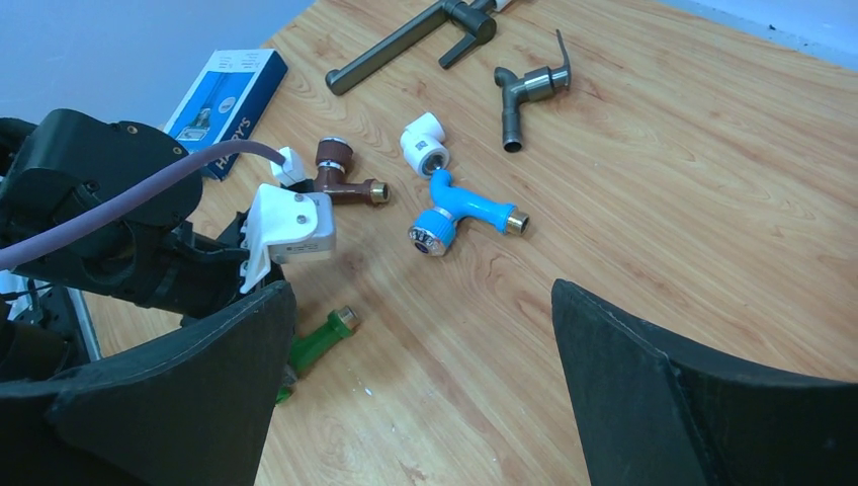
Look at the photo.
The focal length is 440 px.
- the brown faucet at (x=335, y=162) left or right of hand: Left.
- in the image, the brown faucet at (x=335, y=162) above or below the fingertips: Above.
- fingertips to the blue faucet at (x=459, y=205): 0.255 m.
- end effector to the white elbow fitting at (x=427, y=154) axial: 0.248 m.
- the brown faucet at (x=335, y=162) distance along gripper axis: 0.276 m.
